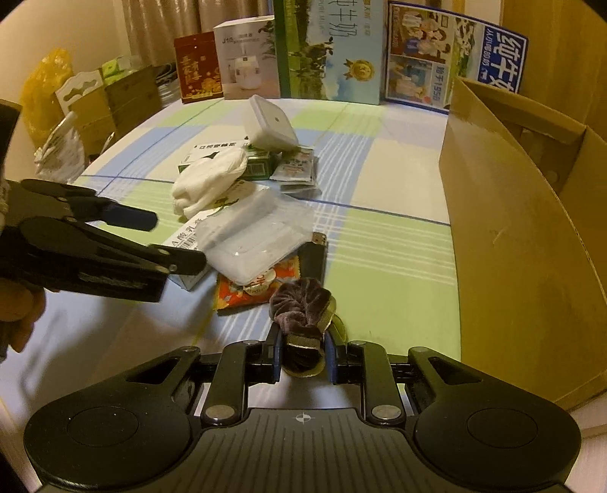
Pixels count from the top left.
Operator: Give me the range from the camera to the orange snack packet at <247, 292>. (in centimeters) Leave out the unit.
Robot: 20.0
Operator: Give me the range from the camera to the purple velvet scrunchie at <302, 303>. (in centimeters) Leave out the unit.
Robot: 14.5
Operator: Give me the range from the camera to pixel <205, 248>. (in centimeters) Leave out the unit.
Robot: 21.7
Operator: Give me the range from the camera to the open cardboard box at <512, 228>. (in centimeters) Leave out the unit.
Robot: 12.0
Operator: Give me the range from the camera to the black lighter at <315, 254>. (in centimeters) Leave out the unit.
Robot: 22.7
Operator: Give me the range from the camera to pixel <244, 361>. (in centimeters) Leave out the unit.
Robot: 8.2
